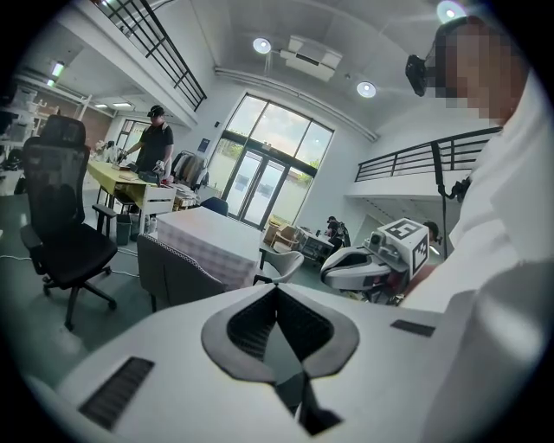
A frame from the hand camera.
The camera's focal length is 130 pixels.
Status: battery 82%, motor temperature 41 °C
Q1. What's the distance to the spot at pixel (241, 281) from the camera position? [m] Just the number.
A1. 0.75

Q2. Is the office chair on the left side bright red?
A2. No, it is black.

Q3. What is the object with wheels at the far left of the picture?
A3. It is a black office chair with a high back.

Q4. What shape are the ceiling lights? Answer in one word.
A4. Round

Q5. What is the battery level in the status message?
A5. The battery level is 82%.

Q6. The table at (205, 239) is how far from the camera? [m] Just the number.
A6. 0.71

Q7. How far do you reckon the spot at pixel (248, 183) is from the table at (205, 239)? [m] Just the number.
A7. 3.82

